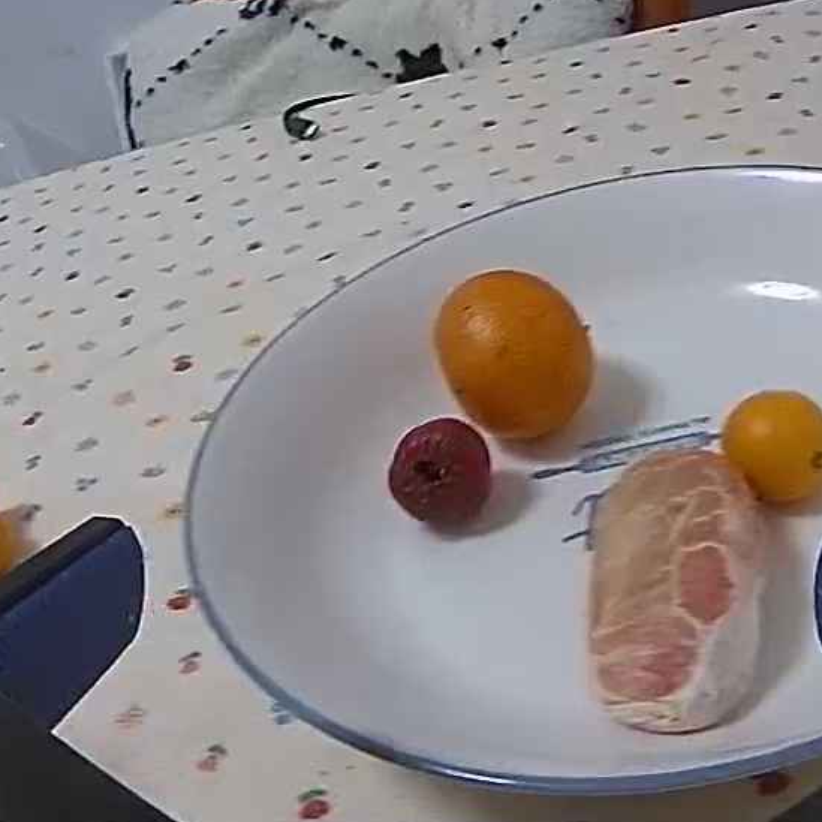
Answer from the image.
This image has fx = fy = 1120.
Input: Counting sideways only, which of the red fruit located at 439,469 or the pomelo wedge located at 677,608 sits farther from the right side of the frame?
Output: the red fruit
Input: Rotate the picture 270 degrees clockwise. Does the red fruit located at 439,469 end up below or above the pomelo wedge located at 677,608?
Output: below
